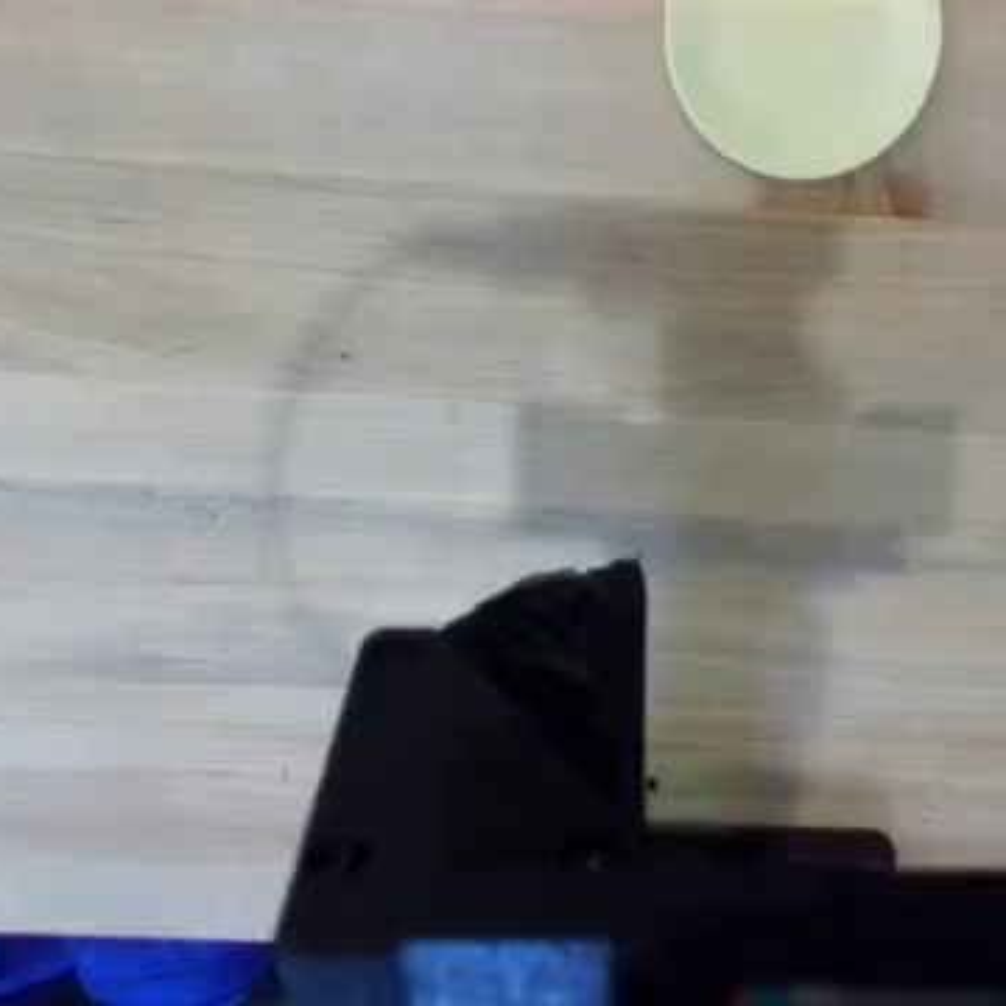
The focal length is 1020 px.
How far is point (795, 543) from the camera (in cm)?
46.8
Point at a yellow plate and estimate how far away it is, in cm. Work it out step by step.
Location: (803, 79)
Edges: (677, 89), (929, 89)
Span in pixels = 929 - 677 = 252 px
Actual span ~ 10.5 cm
Distance from the camera = focal length * actual span / span in pixels = 1020 * 10.5 / 252 = 42.5 cm
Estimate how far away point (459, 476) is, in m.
0.457
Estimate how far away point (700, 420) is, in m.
0.456
